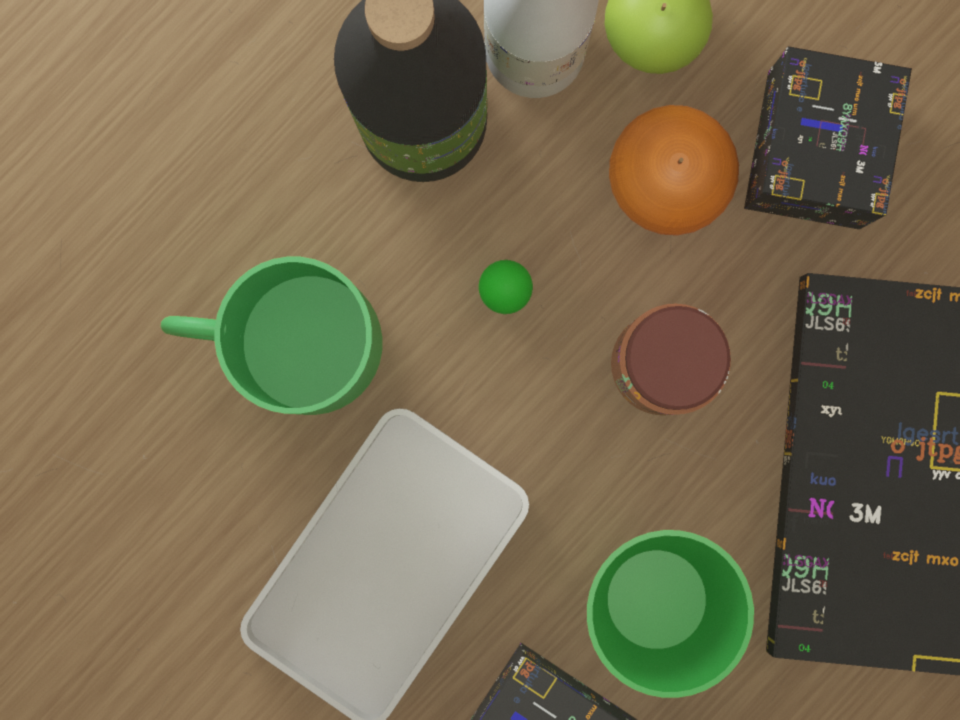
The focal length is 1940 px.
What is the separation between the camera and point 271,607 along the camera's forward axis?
1136 millimetres

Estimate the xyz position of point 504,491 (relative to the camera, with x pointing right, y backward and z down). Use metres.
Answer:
(0.014, -1.138, 0.077)

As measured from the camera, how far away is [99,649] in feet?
3.736

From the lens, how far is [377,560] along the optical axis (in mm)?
1137

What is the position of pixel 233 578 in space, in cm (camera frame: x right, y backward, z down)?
(-14.5, -114.0, 12.9)

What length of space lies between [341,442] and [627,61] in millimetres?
278

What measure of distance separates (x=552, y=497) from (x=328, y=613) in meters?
0.148

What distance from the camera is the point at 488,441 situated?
1142mm

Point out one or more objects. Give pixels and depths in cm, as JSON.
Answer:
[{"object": "jar", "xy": [671, 360], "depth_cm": 104.0}, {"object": "ball", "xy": [505, 286], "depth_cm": 111.3}]

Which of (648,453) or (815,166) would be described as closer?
(815,166)

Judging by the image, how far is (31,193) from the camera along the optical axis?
114.8 cm

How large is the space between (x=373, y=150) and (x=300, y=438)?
179mm

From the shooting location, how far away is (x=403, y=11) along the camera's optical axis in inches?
33.37

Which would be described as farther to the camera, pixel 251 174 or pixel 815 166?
pixel 251 174

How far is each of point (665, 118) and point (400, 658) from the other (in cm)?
34.8

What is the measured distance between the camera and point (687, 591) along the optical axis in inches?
44.64

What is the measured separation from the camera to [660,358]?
1040 millimetres
